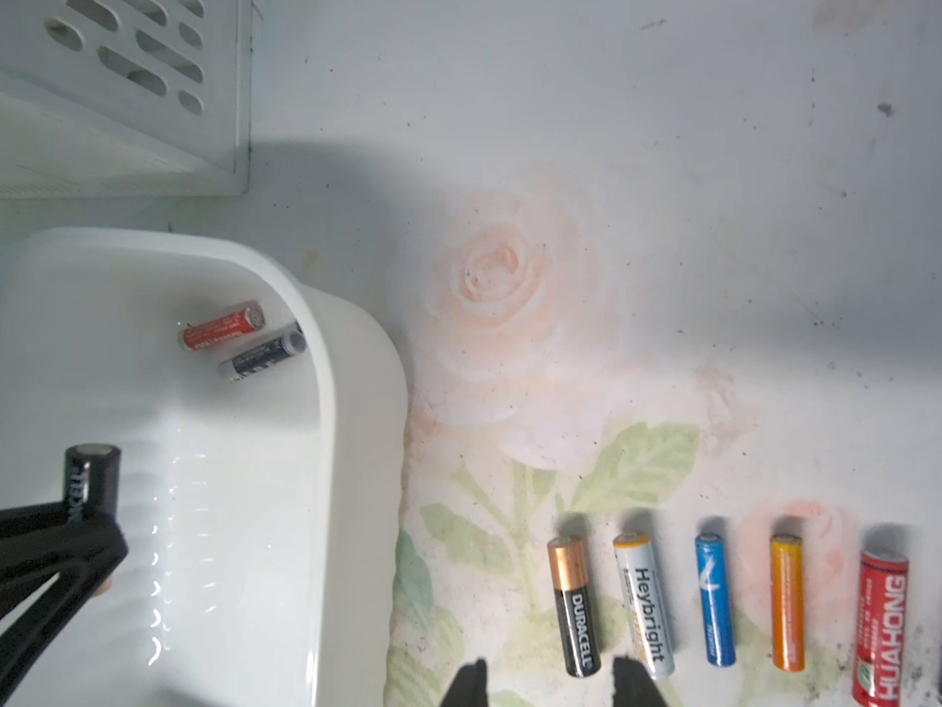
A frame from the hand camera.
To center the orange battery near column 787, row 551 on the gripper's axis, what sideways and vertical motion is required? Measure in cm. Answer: right by 8.6 centimeters; down by 3.3 centimeters
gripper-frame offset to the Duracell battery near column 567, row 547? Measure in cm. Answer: right by 1.1 centimeters; down by 4.4 centimeters; forward by 8.1 centimeters
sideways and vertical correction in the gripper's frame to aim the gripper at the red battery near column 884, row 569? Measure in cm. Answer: right by 11.3 centimeters; down by 3.0 centimeters
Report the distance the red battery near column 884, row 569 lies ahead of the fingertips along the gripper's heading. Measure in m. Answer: 0.058 meters
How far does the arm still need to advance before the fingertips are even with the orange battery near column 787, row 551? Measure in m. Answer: 0.068 meters
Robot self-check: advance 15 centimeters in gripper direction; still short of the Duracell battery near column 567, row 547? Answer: no
